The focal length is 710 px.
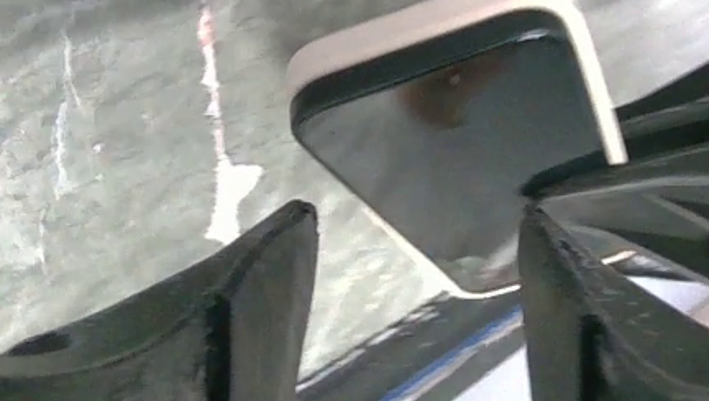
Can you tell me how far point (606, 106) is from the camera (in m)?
0.179

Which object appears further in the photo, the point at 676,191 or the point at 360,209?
the point at 360,209

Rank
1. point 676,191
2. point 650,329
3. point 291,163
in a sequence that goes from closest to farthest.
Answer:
point 650,329 → point 676,191 → point 291,163

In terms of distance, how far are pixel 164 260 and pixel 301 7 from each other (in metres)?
0.088

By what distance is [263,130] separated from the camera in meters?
0.217

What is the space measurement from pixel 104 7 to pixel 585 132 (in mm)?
121

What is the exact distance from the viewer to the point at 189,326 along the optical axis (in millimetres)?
86

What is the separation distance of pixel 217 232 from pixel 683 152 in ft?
0.476

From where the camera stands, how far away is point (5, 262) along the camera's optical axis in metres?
0.192

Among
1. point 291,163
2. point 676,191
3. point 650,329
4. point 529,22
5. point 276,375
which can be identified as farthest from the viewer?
point 291,163

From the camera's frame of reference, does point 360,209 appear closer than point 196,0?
No

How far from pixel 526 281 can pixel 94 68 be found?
0.366ft

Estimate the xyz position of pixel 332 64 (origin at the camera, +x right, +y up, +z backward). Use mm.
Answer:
(-5, 31, -161)

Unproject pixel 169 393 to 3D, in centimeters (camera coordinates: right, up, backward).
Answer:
(-1.8, -1.9, -7.4)

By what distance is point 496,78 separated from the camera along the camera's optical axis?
0.520ft

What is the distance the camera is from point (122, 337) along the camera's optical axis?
83mm

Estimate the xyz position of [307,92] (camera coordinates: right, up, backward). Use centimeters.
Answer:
(-1.0, 2.5, -16.2)

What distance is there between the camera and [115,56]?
0.565 feet

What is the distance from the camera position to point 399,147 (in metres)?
0.176

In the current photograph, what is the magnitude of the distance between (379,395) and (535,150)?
0.755ft

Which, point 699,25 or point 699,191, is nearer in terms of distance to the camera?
point 699,191

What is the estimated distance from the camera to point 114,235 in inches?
8.18
